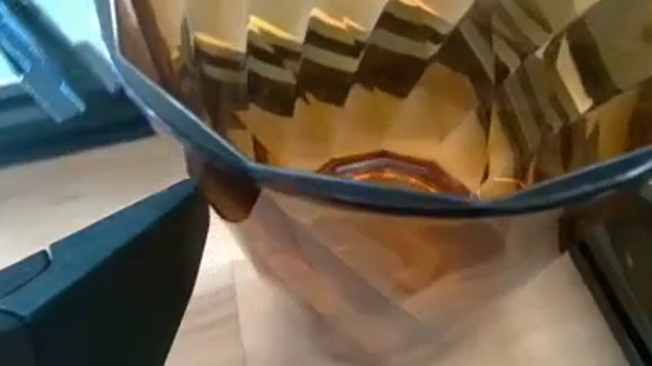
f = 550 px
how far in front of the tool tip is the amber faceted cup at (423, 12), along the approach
5 cm.
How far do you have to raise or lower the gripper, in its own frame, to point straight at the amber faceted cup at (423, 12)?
3 cm up.
